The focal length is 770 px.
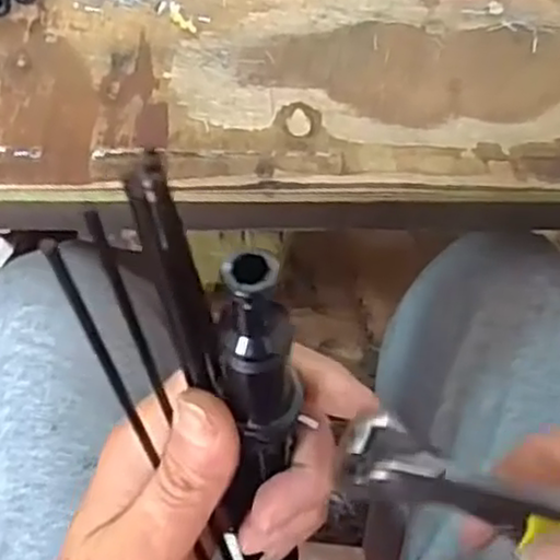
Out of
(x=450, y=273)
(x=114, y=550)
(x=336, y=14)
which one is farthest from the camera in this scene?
(x=450, y=273)

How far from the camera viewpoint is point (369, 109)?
433mm

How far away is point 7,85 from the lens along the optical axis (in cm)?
44.5

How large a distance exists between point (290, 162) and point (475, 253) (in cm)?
15.7

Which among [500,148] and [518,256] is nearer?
[500,148]

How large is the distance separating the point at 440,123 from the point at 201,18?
15.7 cm

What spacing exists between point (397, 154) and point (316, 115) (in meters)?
0.051

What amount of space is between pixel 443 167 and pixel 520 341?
0.431 feet

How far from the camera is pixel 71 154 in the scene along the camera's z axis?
42.5cm

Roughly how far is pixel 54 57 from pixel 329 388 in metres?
0.313

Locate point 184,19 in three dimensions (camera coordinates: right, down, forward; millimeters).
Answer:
(-58, -157, 459)

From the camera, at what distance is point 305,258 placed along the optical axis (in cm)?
116.8

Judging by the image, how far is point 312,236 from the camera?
1.169 m

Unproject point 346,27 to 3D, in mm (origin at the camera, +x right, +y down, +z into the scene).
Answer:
(39, -150, 454)

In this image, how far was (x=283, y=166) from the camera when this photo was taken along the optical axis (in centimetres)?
42.0

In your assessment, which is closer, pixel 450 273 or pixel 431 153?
pixel 431 153

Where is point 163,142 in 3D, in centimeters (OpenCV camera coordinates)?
(-6.5, -7.6, 42.8)

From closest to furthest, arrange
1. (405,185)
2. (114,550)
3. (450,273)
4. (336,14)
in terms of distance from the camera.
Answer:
(114,550)
(405,185)
(336,14)
(450,273)

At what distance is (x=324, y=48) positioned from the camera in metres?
0.449

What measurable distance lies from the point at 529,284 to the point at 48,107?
31.0 cm

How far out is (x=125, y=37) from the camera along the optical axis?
0.457 metres

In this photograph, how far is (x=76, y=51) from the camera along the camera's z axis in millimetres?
453

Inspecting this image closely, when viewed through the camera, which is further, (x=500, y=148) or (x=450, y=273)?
(x=450, y=273)
